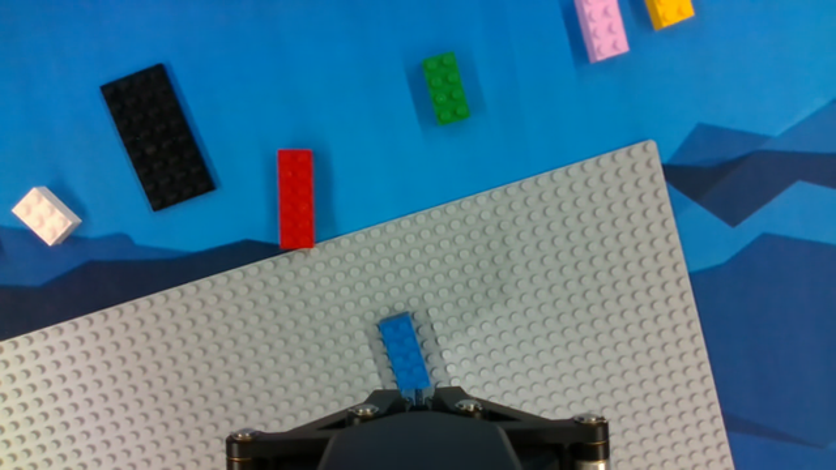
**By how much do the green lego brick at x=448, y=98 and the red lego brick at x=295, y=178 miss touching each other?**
0.06 m

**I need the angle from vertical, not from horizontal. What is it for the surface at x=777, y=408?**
90 deg

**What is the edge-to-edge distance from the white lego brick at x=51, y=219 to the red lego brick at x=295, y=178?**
0.10 m

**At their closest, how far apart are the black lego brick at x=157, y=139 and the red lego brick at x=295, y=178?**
0.03 m

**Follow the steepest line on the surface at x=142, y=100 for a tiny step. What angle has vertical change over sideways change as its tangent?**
1 deg

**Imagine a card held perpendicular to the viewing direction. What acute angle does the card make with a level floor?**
8 deg

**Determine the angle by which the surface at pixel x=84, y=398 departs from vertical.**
88 deg

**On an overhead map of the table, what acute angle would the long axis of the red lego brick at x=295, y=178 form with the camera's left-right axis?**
90 deg

